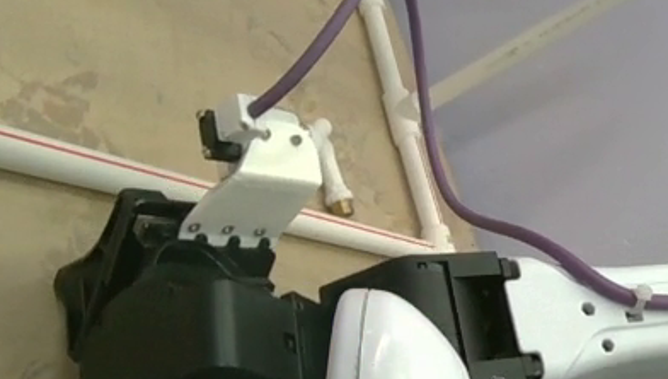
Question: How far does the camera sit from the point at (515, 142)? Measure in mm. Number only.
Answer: 1005

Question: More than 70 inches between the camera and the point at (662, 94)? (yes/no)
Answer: no

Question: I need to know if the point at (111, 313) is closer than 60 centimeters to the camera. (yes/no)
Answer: yes

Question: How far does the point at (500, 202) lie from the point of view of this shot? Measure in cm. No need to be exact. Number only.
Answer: 101

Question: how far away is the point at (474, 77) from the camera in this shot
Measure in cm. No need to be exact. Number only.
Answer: 84

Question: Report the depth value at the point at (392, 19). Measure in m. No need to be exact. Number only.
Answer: 1.03

